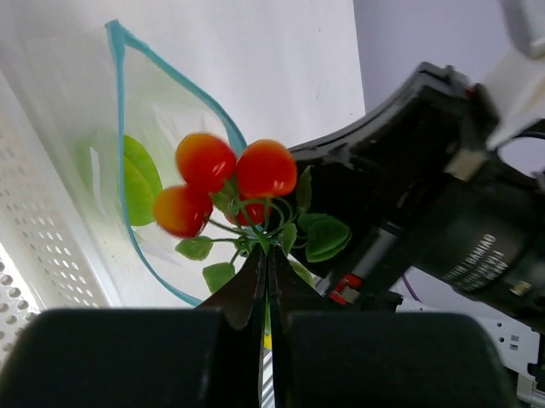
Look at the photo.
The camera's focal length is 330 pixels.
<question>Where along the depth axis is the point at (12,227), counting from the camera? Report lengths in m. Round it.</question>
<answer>0.24 m, roughly.</answer>
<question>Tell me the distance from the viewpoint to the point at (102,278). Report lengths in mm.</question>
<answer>About 217 mm.</answer>
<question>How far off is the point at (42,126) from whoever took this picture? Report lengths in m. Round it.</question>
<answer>Somewhere near 0.26 m.</answer>
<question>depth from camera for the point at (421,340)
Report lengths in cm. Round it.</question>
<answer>Roughly 3 cm.</answer>
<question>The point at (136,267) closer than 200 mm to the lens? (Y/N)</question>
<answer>N</answer>
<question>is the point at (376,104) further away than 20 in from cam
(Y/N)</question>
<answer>Y</answer>
